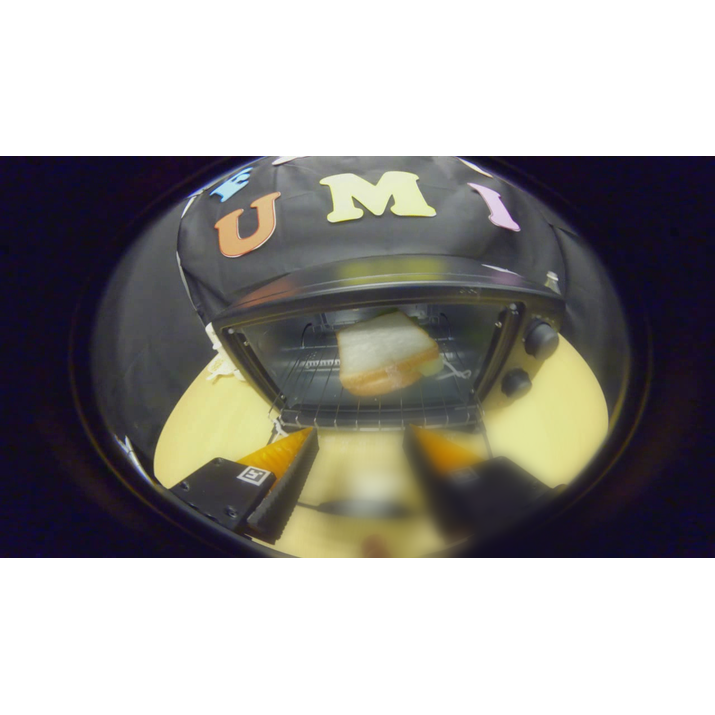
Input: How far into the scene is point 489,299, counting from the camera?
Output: Around 92 millimetres.
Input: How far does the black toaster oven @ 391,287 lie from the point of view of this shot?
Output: Around 99 millimetres.
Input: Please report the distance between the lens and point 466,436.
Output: Around 185 millimetres.
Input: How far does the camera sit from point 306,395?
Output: Around 242 millimetres.
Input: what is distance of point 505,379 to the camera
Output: Around 137 millimetres.
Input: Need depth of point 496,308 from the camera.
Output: Around 111 millimetres.
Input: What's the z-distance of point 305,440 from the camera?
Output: Around 121 millimetres.
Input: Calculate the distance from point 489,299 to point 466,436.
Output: Around 185 millimetres.
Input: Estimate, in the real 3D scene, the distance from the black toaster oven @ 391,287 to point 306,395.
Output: Around 199 millimetres.
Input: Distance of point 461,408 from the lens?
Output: Around 184 millimetres.
